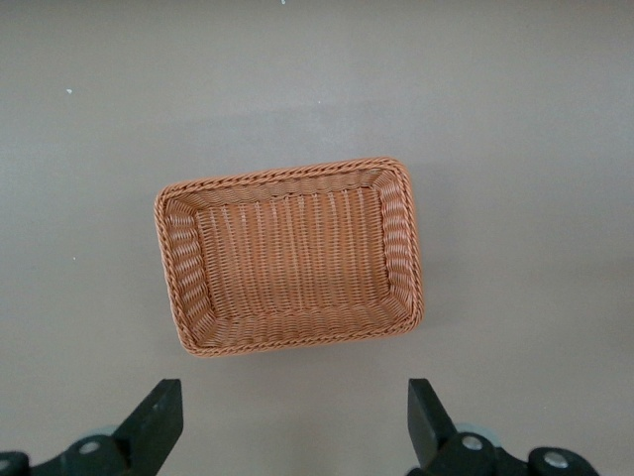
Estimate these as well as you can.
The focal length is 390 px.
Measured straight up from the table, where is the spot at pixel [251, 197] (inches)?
0.8 inches
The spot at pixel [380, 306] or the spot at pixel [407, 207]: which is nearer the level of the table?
the spot at pixel [380, 306]
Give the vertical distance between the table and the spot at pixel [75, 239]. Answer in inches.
0.0 inches
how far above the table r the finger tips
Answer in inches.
16.3 inches
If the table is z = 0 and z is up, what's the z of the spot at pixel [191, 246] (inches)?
1.1 inches
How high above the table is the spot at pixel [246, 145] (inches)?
0.0 inches
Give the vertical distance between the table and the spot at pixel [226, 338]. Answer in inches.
1.8 inches
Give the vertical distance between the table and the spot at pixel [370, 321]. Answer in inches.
1.9 inches
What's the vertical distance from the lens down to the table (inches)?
22.4 inches
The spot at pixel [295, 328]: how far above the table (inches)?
1.7 inches
